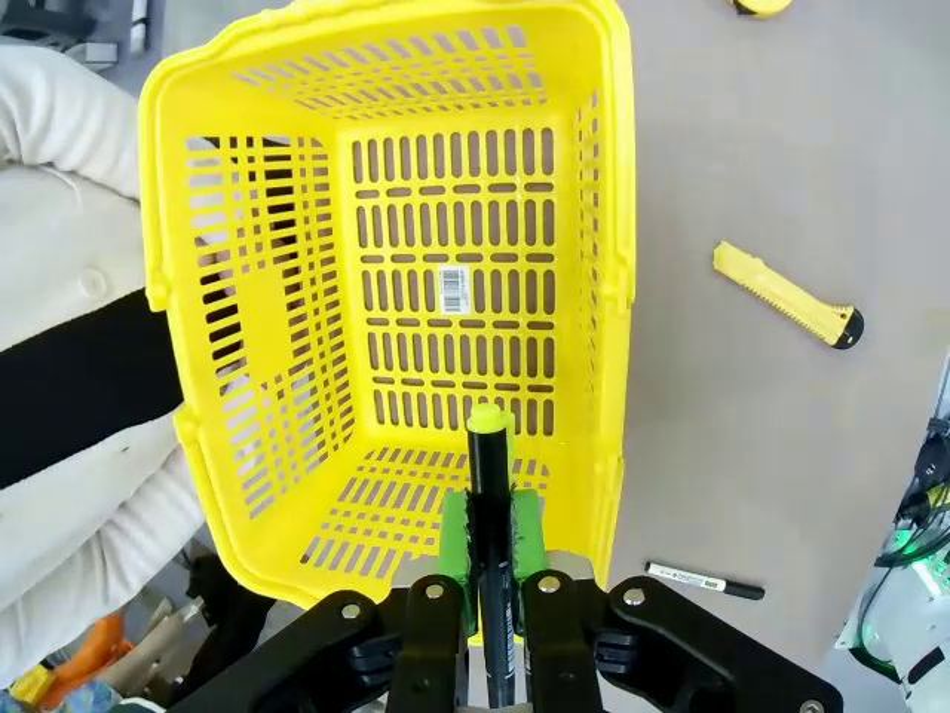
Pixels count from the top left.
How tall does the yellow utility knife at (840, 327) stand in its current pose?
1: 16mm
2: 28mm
1
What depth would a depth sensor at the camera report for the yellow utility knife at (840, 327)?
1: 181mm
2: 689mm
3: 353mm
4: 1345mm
3
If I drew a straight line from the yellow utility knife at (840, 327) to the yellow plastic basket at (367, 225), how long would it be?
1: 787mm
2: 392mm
2
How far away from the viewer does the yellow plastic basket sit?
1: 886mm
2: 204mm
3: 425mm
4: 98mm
3
